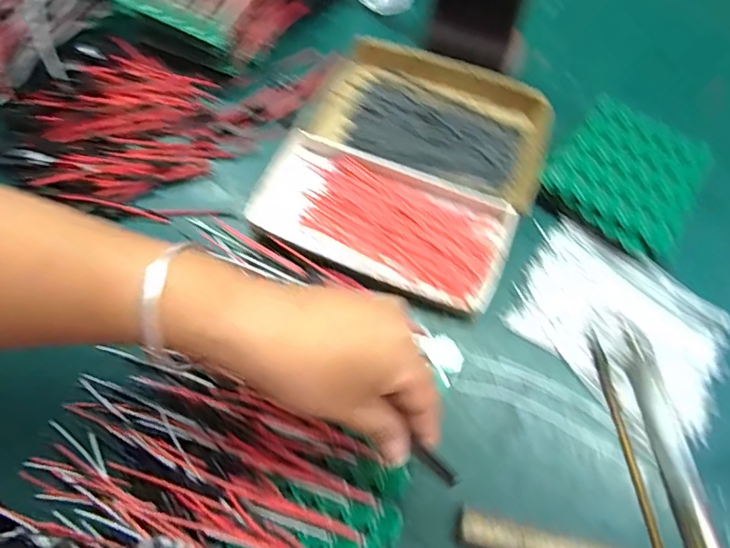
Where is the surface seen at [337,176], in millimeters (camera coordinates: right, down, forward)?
(-22, -80, 419)

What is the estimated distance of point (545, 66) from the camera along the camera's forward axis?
1.506ft

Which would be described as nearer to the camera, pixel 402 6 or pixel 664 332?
pixel 664 332

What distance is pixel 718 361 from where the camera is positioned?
14.26 inches

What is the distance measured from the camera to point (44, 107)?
0.44m

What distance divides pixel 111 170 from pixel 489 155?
1.014ft

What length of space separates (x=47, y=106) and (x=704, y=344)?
1.824 ft

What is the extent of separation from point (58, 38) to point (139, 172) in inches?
6.78

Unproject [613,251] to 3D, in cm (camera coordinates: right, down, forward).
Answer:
(20.0, -1.8, 39.7)

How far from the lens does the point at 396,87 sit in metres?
0.46

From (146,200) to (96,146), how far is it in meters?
0.06

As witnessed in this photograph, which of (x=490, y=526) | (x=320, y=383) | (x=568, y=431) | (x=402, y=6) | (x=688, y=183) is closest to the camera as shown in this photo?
(x=320, y=383)

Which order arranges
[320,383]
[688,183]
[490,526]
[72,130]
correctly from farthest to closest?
[72,130] > [688,183] > [490,526] > [320,383]

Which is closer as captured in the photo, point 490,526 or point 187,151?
point 490,526

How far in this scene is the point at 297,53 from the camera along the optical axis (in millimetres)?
485

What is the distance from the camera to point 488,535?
12.36 inches

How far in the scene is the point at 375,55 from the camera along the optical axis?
45.0 centimetres

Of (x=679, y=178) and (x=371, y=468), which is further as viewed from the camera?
(x=679, y=178)

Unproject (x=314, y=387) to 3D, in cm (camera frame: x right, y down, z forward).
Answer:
(-2.2, 5.0, 23.1)

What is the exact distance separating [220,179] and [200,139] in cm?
4.1

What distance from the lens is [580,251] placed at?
398 millimetres

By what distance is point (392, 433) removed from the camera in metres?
0.27

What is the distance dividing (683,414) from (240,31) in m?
0.46
